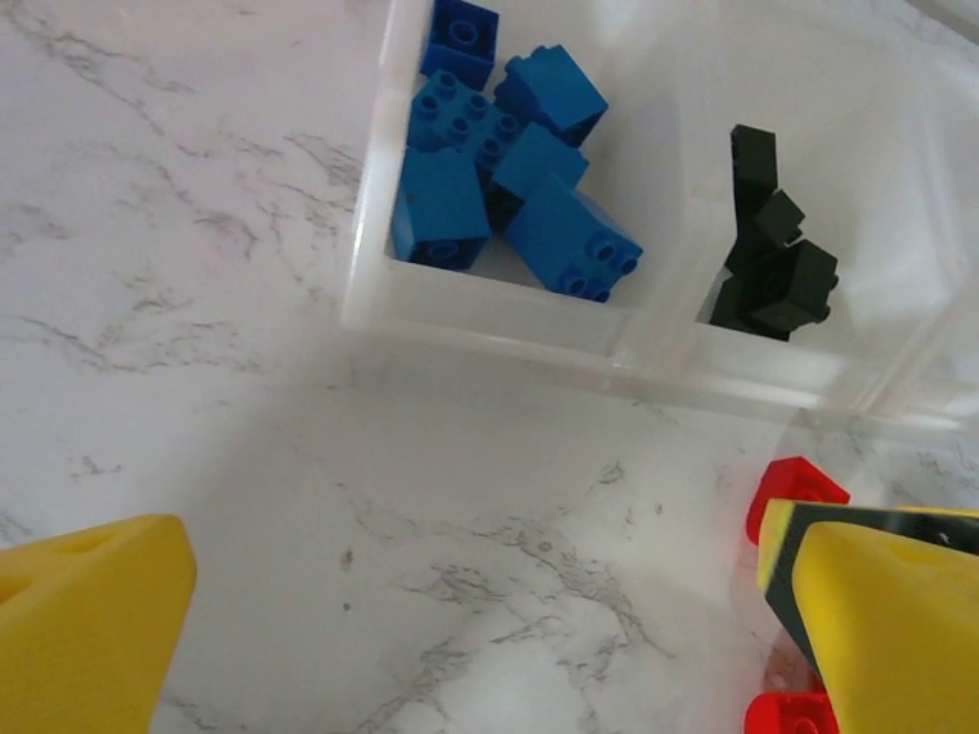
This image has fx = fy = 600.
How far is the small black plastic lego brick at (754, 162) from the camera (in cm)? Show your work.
Physical size ≈ 3.6 cm
Edges: (752, 128), (757, 208)
Size in the image = √((757 - 752)² + (208 - 128)²) = 80 px
Depth = focal length · physical size / size in the image = 600 · 3.6 / 80 = 27.0 cm
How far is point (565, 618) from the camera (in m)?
0.237
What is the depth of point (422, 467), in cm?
23.7
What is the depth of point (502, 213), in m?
0.255
